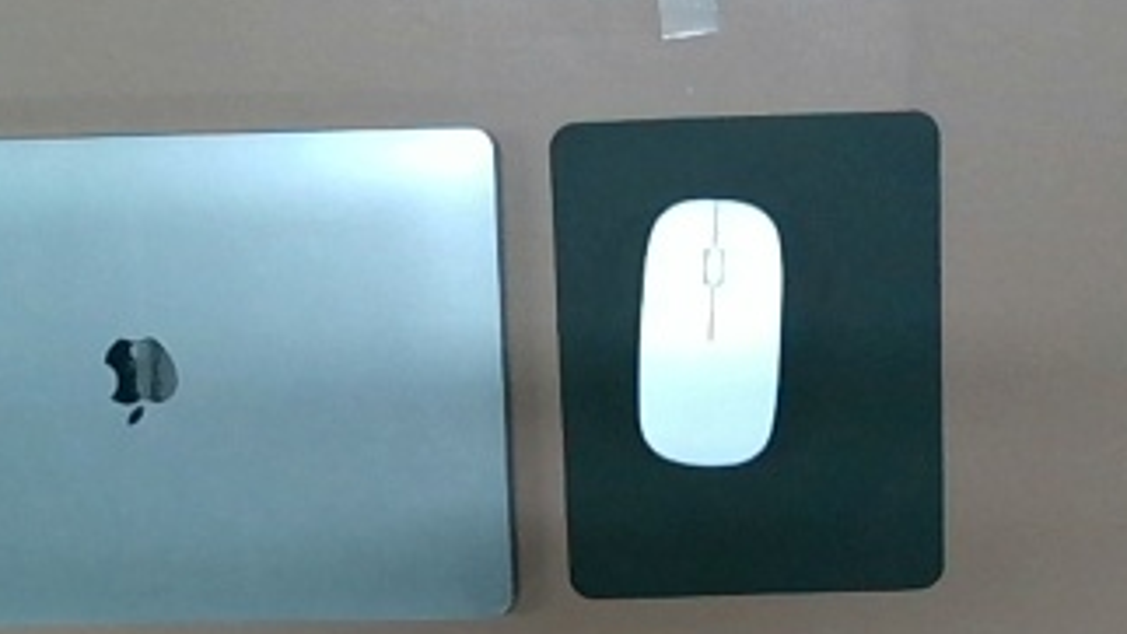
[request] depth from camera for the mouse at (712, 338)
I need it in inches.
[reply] 22.8 inches
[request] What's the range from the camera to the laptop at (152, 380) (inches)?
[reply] 22.7 inches
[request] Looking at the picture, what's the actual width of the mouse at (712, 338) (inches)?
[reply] 2.3 inches
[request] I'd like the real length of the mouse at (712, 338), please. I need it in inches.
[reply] 4.4 inches
